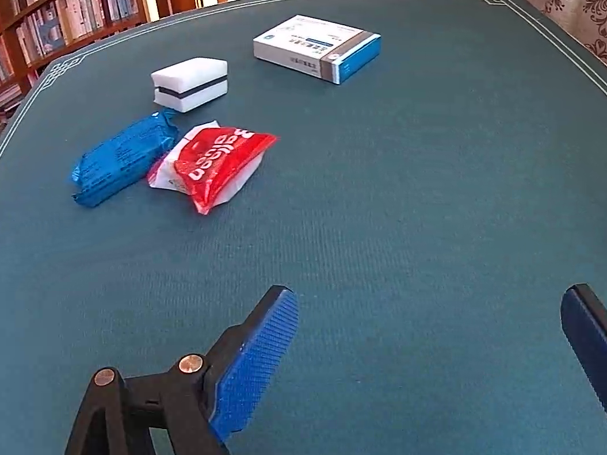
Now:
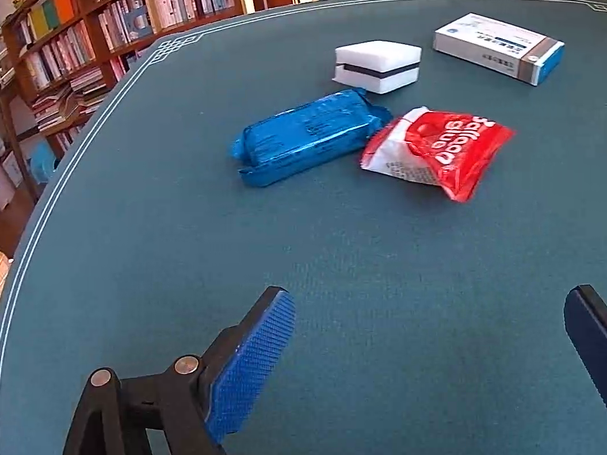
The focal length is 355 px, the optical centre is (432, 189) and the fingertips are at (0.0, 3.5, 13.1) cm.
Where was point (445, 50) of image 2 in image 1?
[263, 57]
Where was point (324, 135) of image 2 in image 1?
[127, 159]
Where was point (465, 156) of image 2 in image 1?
[216, 171]
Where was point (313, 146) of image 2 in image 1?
[119, 169]
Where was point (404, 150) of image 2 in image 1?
[173, 169]
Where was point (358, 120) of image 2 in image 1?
[153, 142]
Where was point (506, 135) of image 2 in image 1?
[270, 143]
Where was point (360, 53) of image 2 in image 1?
[166, 76]
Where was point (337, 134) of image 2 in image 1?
[137, 157]
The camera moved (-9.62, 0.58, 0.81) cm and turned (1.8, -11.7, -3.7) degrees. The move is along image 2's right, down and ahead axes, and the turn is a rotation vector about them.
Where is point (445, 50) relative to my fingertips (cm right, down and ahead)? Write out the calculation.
In image 1: (263, 57)
Lens distortion: too large to triangulate
Depth by eye ~ 29.9 cm
Right of the camera ~ 1.1 cm
Down from the camera ~ -12.4 cm
From the fingertips = (right, down, depth) - fingertips = (1.1, -12.4, 29.9) - (0.0, 3.5, 13.1) = (1.1, -15.9, 16.8) cm
Between the fingers? no
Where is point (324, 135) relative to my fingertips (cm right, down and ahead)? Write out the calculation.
In image 1: (127, 159)
Lens distortion: too large to triangulate
Depth by eye ~ 19.4 cm
Right of the camera ~ -6.1 cm
Down from the camera ~ -3.1 cm
From the fingertips = (right, down, depth) - fingertips = (-6.1, -3.1, 19.4) - (0.0, 3.5, 13.1) = (-6.1, -6.6, 6.3) cm
Between the fingers? no
